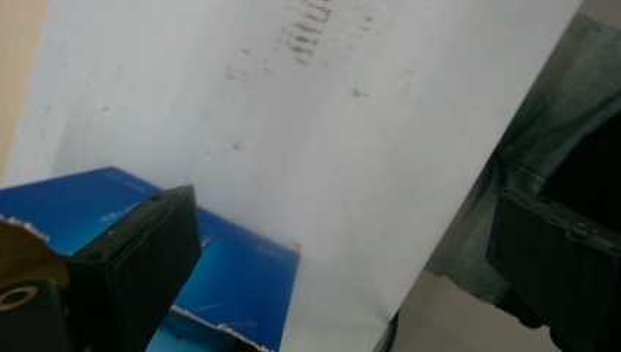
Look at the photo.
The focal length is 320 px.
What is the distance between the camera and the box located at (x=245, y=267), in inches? 11.8 inches
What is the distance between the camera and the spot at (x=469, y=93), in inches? 13.2 inches
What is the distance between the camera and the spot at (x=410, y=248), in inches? 14.7 inches
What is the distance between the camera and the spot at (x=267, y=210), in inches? 14.6 inches
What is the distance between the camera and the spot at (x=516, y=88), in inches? 13.1 inches
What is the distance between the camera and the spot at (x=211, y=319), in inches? 8.8 inches
